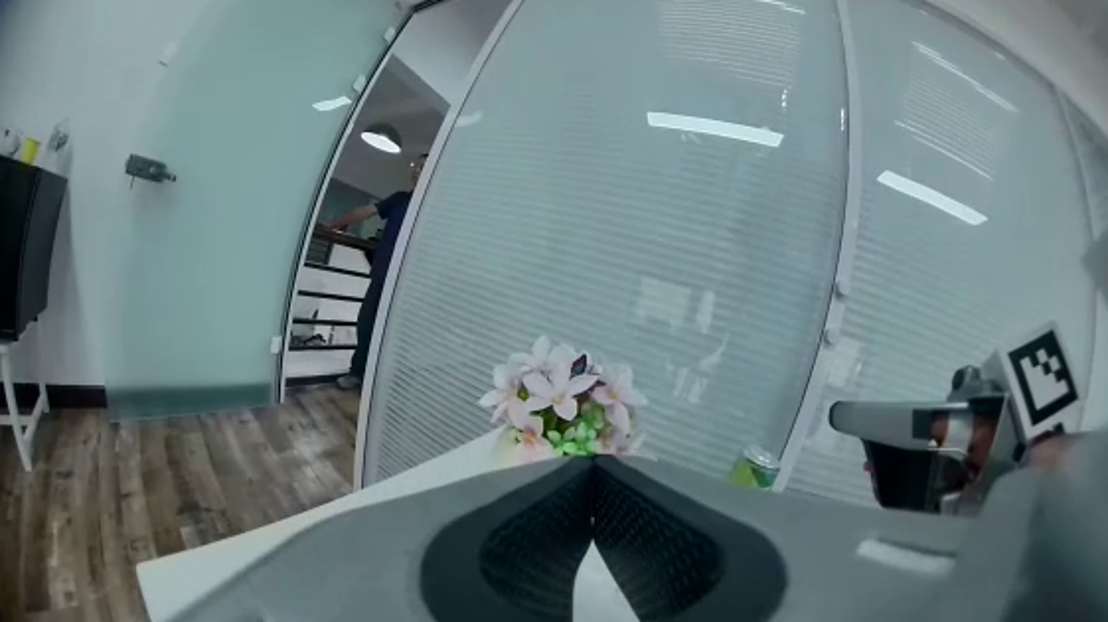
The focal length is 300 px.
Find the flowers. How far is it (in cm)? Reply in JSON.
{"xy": [563, 395], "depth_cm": 27.2}
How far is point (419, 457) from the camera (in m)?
0.76
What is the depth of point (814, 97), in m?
0.53
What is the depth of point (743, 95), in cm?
58.2
